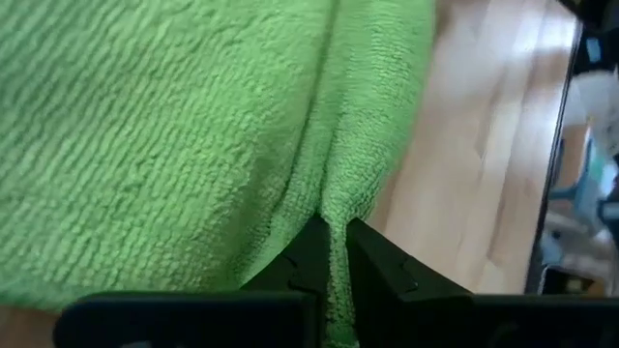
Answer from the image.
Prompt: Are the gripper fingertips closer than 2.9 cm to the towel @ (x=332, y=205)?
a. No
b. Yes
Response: b

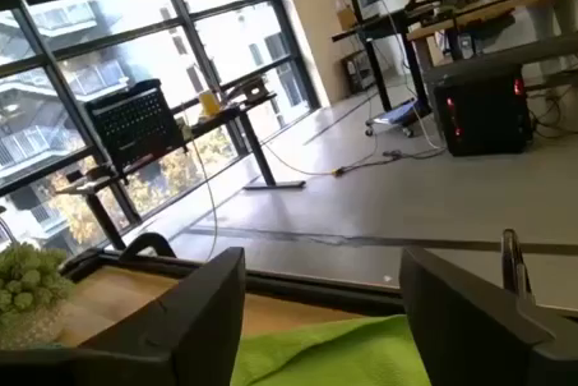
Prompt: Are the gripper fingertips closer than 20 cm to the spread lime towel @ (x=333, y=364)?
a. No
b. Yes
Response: a

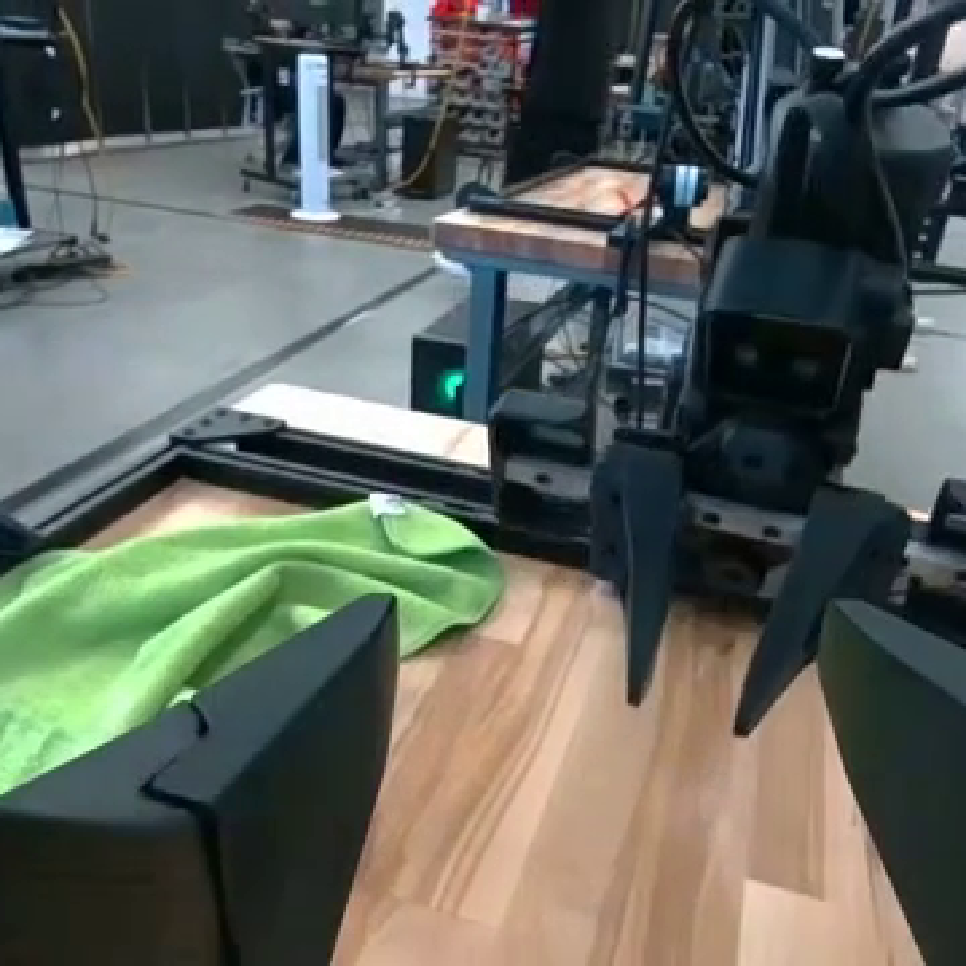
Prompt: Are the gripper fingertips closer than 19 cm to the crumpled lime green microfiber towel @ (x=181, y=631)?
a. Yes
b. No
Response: b

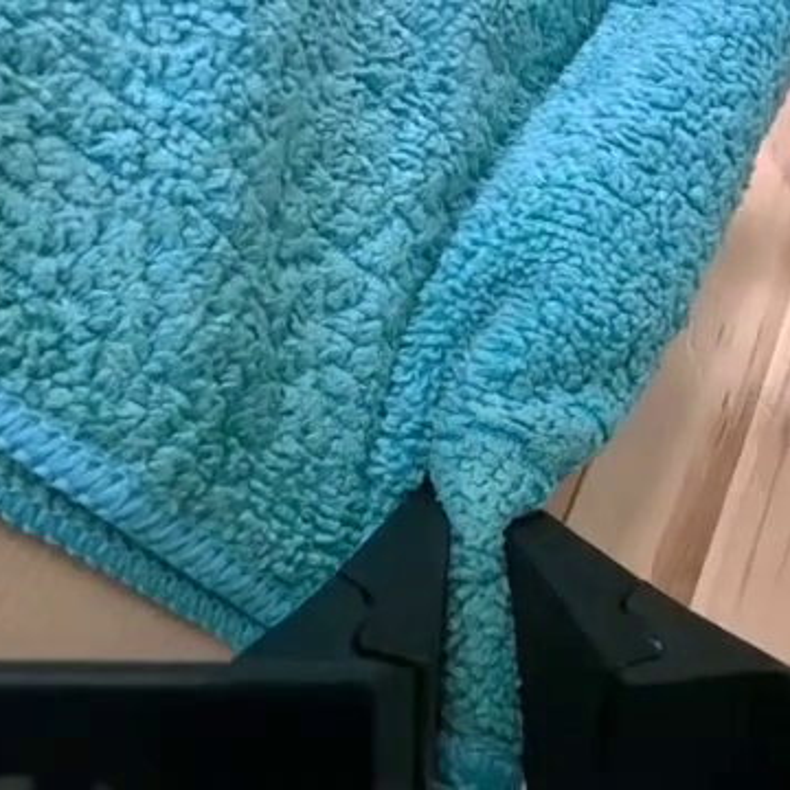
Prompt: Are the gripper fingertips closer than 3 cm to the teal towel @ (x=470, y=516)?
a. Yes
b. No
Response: a

